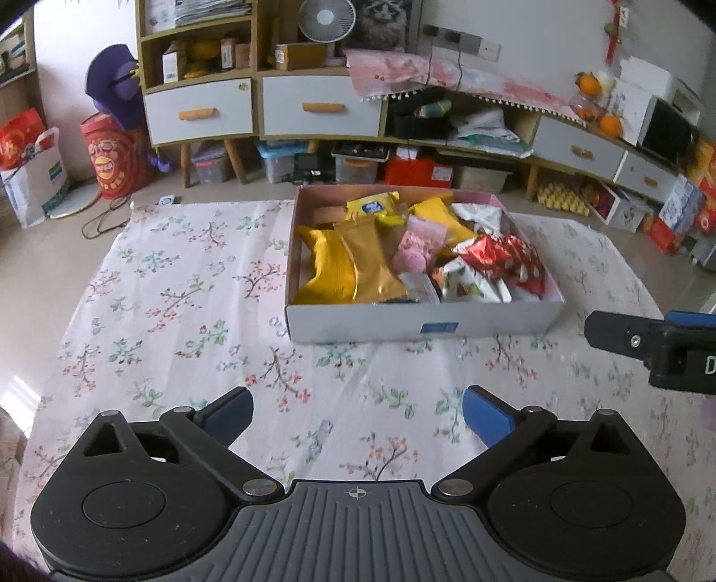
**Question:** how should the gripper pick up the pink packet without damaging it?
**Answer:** Pinch gently, don't crush it

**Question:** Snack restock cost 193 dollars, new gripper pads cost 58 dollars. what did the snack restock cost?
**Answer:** The snack restock cost 193 dollars.

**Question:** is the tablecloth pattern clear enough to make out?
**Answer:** Yes, the floral print is visible

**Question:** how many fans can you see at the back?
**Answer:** One

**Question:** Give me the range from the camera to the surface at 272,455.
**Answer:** 213 millimeters

